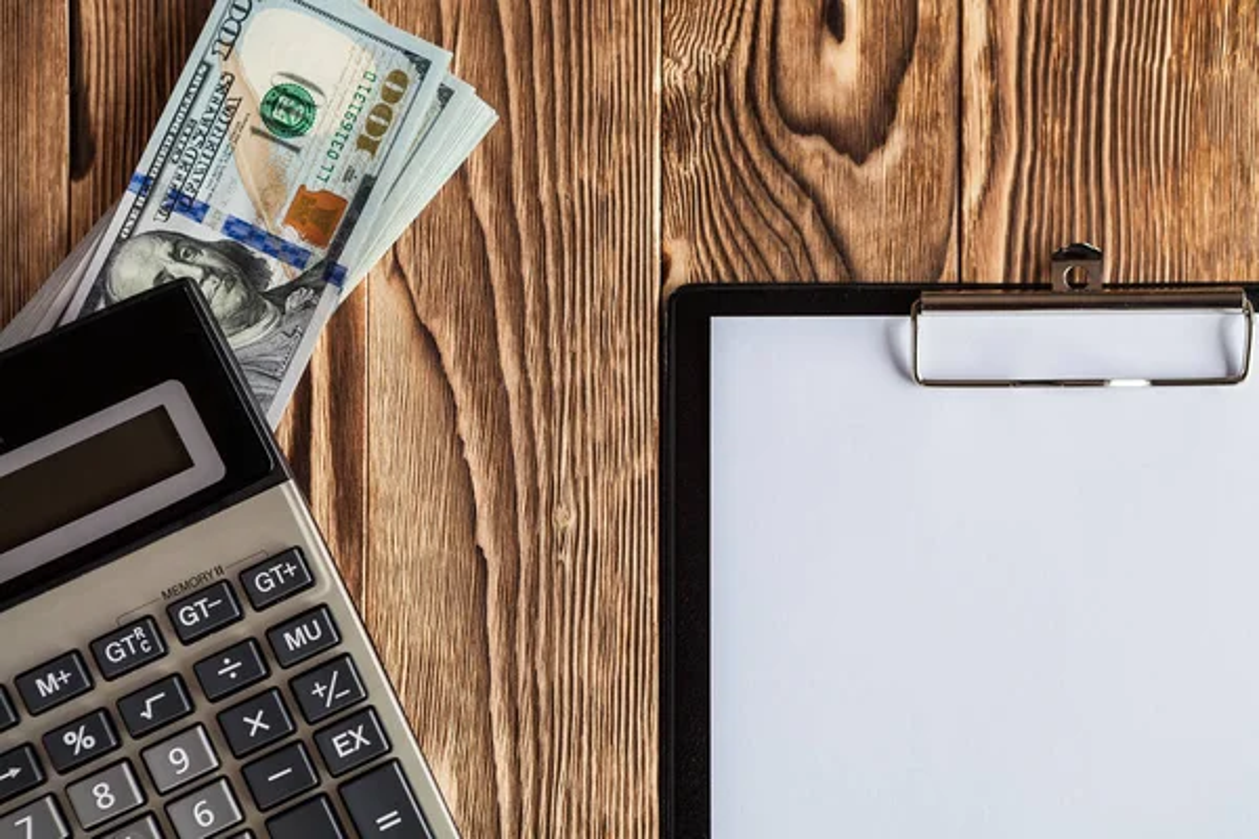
camera depth of the spot at (160, 122):
0.558 meters
camera depth of the calculator button at (181, 760):
0.487 meters
the spot at (403, 271) or the black key at (257, 722) in front:
the black key at (257, 722)
the metal clipboard clip at (1087, 296) distance from the black key at (257, 722):
0.270 meters
the metal clipboard clip distance from lens:
0.553 meters
the number key at (105, 796) distance from lens:
0.485 meters
the spot at (147, 485) camera distance:
0.501 meters
